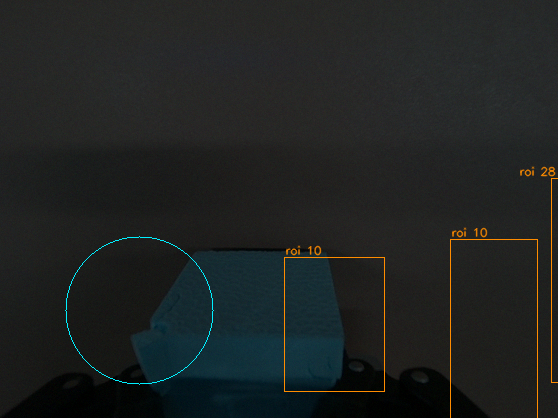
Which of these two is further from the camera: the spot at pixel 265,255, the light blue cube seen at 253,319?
the spot at pixel 265,255
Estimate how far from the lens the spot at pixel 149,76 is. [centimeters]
14.6cm
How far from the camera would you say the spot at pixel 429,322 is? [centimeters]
16.1cm
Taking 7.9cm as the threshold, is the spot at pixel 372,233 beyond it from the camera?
yes
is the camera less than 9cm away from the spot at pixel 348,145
no
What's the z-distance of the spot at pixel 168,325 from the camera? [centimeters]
10.3cm
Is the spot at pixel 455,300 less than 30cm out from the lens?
yes
